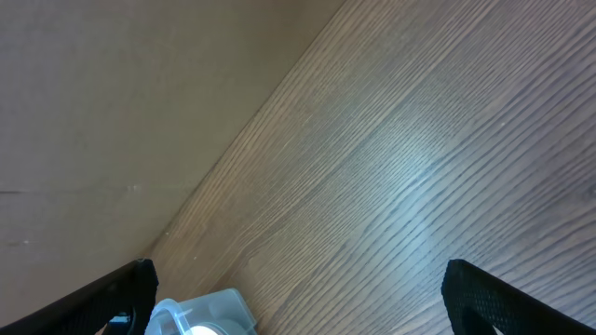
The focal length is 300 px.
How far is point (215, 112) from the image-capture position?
45.1 cm

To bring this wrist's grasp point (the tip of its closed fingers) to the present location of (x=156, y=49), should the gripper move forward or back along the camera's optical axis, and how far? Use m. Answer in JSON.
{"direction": "forward", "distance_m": 0.229}

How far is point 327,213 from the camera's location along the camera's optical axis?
436mm

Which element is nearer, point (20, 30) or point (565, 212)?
point (20, 30)

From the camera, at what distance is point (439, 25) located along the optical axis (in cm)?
37.6

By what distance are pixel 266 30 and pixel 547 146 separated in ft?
1.16

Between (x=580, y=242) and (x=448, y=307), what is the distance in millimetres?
317

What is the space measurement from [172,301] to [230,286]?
131 mm

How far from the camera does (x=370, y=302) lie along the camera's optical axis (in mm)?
399

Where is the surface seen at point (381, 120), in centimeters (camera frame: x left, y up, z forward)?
(-11.5, 6.2, 40.6)

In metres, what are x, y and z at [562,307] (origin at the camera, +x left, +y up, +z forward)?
(-0.271, -0.143, 0.304)

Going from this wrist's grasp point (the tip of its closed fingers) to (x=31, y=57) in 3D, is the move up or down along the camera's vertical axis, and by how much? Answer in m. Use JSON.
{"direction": "up", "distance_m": 0.129}

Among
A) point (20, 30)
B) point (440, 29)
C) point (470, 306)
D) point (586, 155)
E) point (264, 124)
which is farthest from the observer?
point (264, 124)

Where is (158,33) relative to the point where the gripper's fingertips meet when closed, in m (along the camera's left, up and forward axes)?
(0.142, 0.172, 0.217)

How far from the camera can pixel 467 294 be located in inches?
3.22

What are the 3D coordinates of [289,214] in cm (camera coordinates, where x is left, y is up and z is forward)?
(1.0, -7.4, 46.7)

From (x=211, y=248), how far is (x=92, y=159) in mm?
252

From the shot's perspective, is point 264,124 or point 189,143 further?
point 264,124

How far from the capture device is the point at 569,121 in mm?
309

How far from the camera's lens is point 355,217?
41.6 centimetres

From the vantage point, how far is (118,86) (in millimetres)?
326

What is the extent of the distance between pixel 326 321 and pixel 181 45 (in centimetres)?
40.7

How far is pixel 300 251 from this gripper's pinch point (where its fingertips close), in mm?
372

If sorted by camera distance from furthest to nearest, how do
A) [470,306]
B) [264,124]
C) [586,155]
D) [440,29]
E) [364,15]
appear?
[264,124]
[364,15]
[440,29]
[586,155]
[470,306]

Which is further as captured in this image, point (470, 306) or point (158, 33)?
point (158, 33)

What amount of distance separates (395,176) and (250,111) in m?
0.25

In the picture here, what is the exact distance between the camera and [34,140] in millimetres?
313
